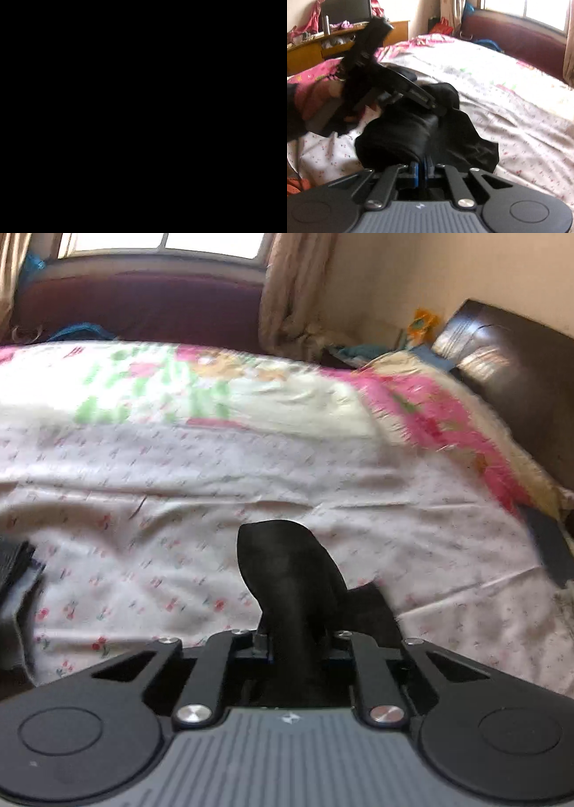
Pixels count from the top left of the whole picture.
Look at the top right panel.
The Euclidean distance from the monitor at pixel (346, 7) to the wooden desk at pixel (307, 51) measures 70 centimeters.
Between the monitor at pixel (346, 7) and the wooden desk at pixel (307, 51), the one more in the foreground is the wooden desk.
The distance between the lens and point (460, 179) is 8 centimeters.
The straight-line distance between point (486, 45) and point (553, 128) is 160 centimeters.
